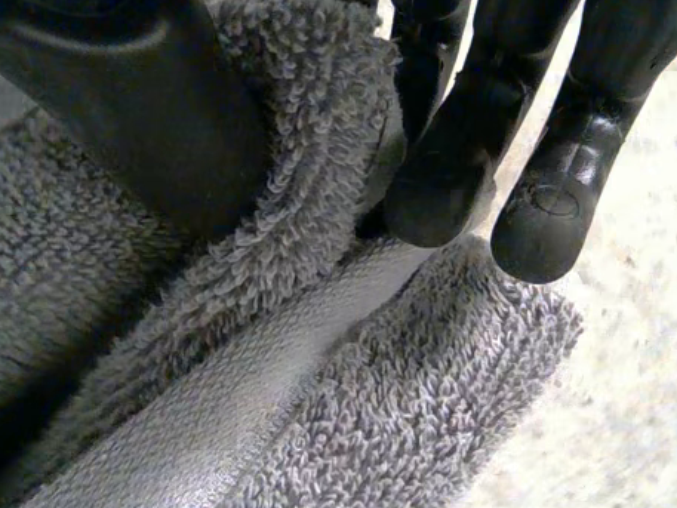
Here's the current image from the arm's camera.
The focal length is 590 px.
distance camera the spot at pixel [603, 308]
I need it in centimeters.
55.2 cm
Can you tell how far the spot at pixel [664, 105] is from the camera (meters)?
0.574 m
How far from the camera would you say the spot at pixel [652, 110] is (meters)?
0.578 m
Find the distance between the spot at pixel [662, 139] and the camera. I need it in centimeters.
56.7 cm
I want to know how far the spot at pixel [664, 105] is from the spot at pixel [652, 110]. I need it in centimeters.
1.1 cm
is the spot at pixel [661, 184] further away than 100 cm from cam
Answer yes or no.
No
